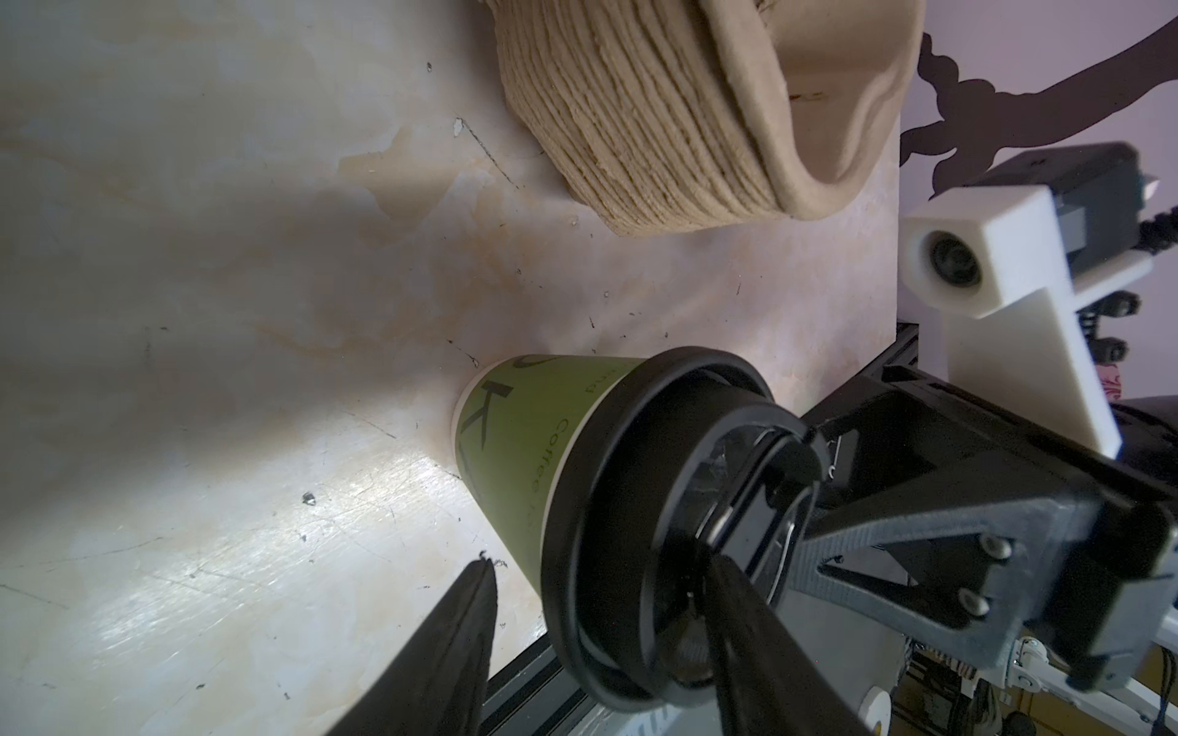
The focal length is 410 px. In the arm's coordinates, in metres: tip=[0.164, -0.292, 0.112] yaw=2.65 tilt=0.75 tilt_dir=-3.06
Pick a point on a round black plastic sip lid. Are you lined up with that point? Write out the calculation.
Round black plastic sip lid: at (689, 415)
Spot straight below the gripper: (591, 589)
Offset right in the image ≈ 0.021 m
Offset up in the image ≈ 0.036 m
Image right, in the arm's axes = (cos(yaw), sin(yaw)) = (cos(2.65), sin(2.65)) = (-0.882, 0.472)
Image up, in the arm's axes = (-sin(yaw), cos(yaw)) = (-0.472, -0.882)
Move = offset right × image right + offset up × image up = 0.021 × (-0.882, 0.472) + 0.036 × (-0.472, -0.882) = (-0.036, -0.022) m
Goal = tip + move = (0.164, -0.292) + (-0.036, -0.022) = (0.128, -0.314) m
Distance to move = √((-0.036)² + (-0.022)²) = 0.042 m
Lined up (within 0.02 m)? 0.042 ≥ 0.02, so no
